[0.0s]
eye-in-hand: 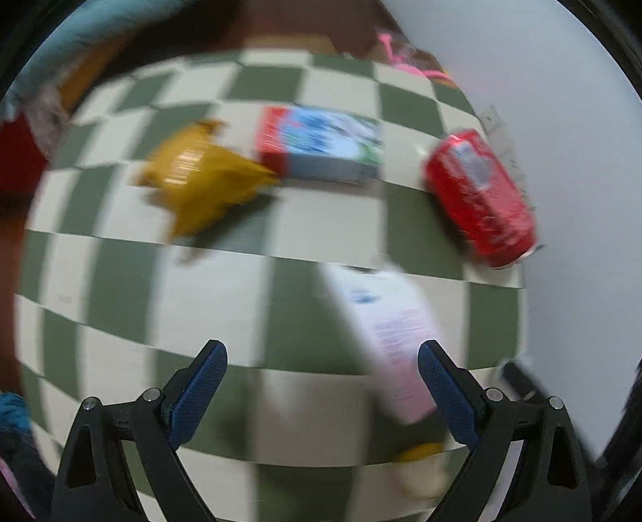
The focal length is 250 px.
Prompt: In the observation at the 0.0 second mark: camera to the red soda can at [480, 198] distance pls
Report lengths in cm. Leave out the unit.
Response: 15.2

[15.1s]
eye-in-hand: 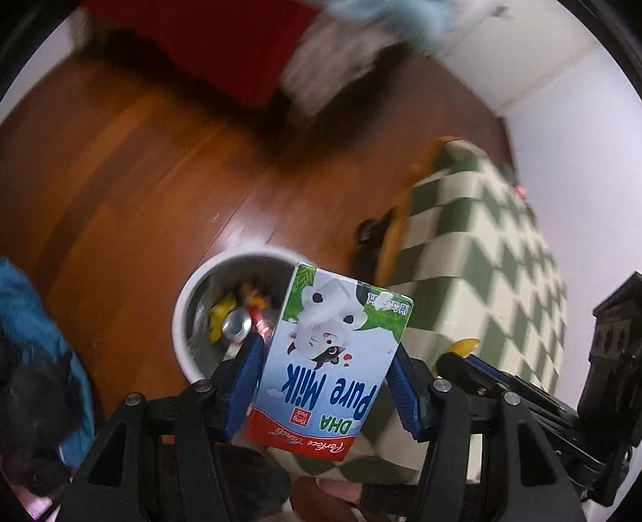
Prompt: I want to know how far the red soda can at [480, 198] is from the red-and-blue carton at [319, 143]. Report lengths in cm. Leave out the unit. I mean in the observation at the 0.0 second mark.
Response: 12.3

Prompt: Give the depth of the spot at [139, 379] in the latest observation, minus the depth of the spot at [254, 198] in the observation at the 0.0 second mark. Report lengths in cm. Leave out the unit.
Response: 25.6

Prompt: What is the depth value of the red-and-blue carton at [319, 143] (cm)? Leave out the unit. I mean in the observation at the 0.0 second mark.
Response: 16.1

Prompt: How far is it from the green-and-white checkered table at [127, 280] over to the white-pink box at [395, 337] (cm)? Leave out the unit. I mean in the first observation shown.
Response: 19.3

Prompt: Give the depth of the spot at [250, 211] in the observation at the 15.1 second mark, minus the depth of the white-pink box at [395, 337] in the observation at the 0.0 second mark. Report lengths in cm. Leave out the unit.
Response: 50.8

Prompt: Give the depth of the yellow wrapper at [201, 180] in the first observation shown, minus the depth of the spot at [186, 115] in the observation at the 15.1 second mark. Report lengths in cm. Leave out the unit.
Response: -50.0

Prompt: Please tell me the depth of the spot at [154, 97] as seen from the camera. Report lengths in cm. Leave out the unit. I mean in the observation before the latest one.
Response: 19.0

